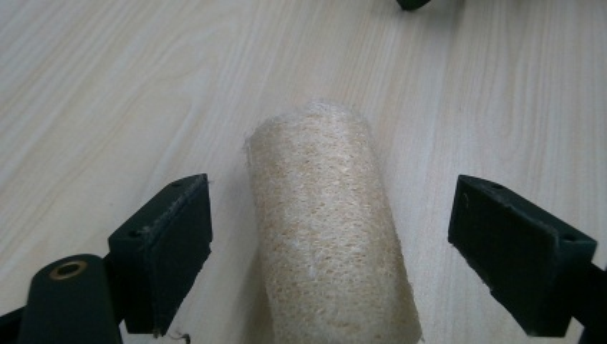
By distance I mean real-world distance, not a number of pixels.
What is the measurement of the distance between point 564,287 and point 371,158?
2.35 inches

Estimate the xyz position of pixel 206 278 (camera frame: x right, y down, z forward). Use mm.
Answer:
(-40, 44, 129)

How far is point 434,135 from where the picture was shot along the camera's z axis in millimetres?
159

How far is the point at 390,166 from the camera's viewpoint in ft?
0.496

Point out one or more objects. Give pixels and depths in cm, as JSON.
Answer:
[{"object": "loofah roll", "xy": [329, 237], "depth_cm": 9.0}]

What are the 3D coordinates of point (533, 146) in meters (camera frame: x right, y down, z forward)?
(0.119, -0.013, 0.159)

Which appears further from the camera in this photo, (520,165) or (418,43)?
(418,43)

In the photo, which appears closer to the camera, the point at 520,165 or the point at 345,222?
the point at 345,222

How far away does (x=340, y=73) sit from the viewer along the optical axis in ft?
0.562

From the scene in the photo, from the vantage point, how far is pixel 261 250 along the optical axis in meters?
0.106

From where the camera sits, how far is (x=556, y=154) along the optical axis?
0.519ft

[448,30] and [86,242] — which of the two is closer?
[86,242]

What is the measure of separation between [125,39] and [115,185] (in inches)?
3.46

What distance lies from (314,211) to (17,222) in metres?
0.134

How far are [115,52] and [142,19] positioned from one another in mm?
27

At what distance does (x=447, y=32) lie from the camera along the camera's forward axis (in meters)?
0.186

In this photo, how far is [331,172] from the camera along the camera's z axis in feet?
0.314

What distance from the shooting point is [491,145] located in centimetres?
15.9
